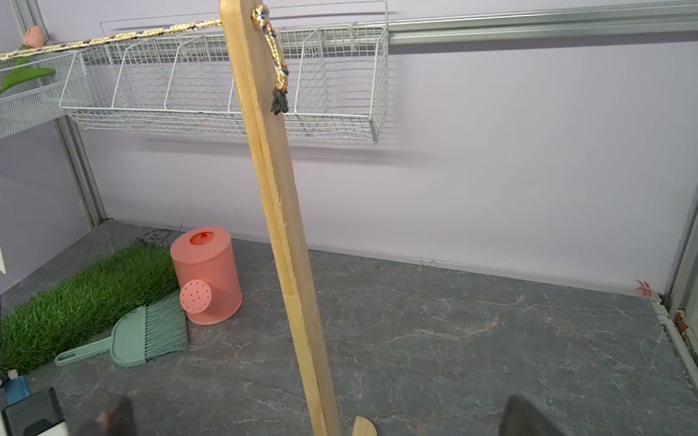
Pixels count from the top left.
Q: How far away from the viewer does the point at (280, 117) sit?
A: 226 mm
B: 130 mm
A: A
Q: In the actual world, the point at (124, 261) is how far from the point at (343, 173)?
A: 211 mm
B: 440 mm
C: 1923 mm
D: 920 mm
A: B
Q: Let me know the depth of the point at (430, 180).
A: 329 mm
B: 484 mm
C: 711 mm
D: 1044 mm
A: C
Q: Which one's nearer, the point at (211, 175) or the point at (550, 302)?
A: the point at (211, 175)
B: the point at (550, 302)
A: B
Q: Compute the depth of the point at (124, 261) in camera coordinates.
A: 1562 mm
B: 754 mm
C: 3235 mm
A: B
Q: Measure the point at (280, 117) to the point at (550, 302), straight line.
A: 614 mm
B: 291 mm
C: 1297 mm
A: A
